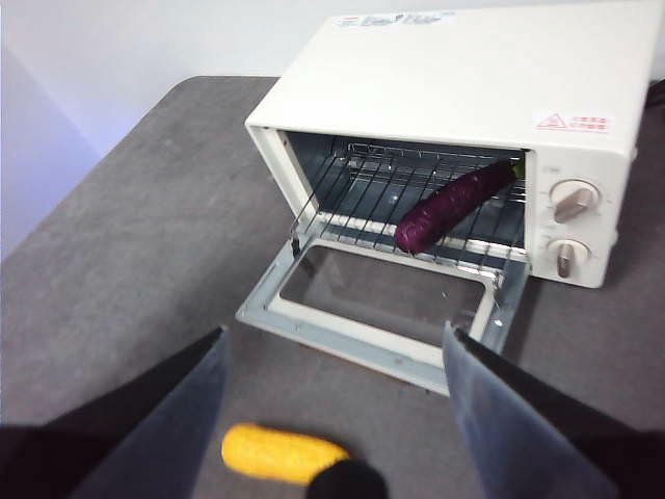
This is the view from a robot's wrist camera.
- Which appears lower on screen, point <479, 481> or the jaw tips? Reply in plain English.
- In the frame, point <479, 481> appears lower than the jaw tips.
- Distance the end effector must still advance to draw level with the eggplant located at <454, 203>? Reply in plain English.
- The approach-axis offset between the TCP and the eggplant located at <454, 203> is 33.2 cm.
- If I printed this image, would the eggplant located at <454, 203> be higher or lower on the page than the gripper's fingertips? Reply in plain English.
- In the image, the eggplant located at <454, 203> appears higher than the gripper's fingertips.
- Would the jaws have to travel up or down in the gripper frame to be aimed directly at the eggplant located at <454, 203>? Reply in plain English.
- In the gripper frame, pointing straight at the eggplant located at <454, 203> requires the gripper to move down.
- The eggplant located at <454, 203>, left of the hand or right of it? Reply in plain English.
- With respect to the fingers, the eggplant located at <454, 203> is located on the right.
